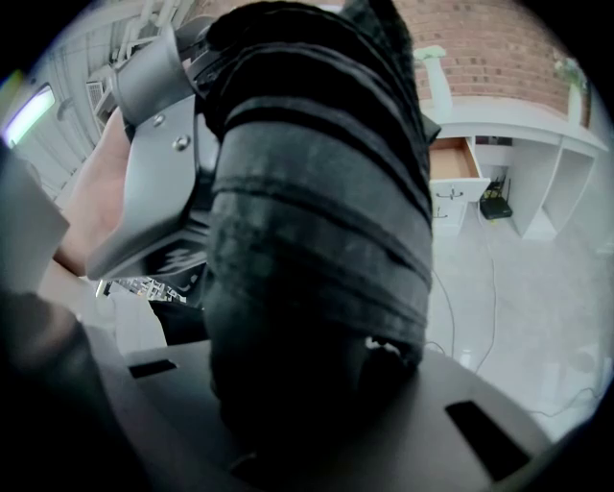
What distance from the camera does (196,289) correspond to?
4.517 feet
